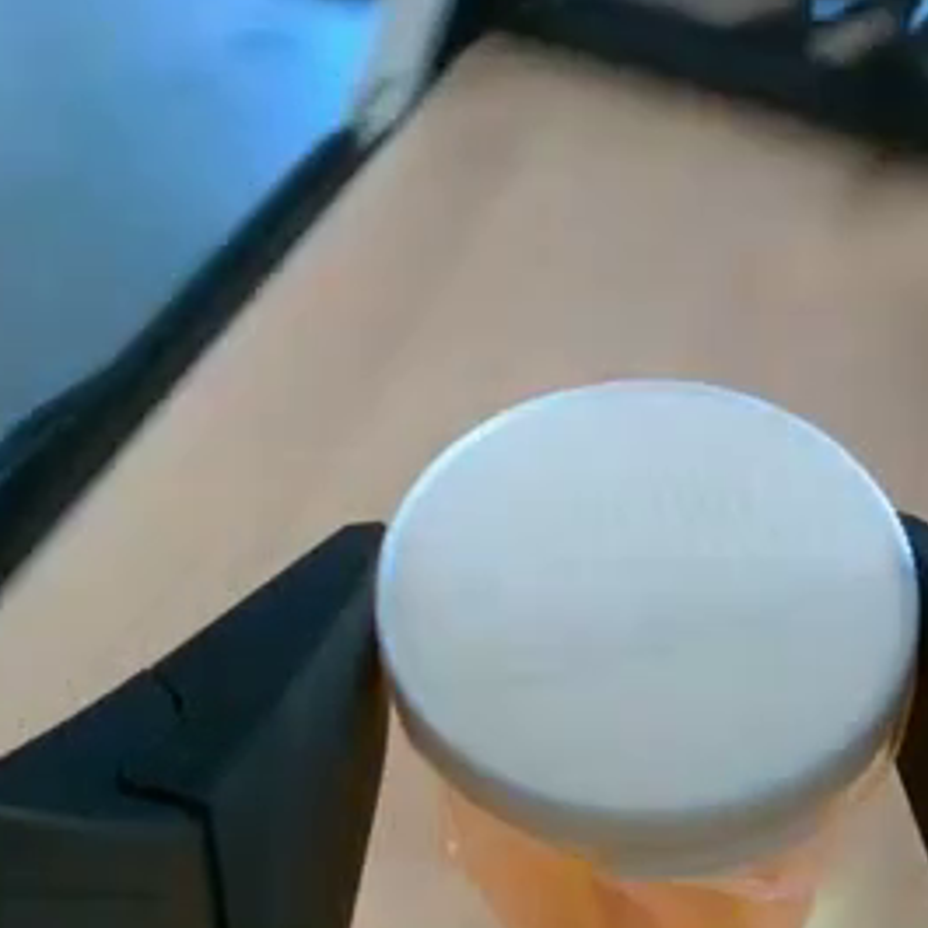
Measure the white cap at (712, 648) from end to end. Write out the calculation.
Physical span ~ 4.3 cm
Opposite edges: (409, 497), (885, 735)
Span in pixels = sqrt((885 - 409)**2 + (735 - 497)**2) = 532 px
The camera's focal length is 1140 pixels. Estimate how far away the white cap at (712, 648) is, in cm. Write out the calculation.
Depth = focal length * physical span / span in pixels = 1140 * 4.3 / 532 = 9.2 cm
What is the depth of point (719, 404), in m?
0.104
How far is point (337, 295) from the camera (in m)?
0.368
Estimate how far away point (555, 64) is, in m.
0.519
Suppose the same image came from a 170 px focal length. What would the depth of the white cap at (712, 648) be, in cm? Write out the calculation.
Depth = focal length * physical span / span in pixels = 170 * 4.3 / 532 = 1.4 cm
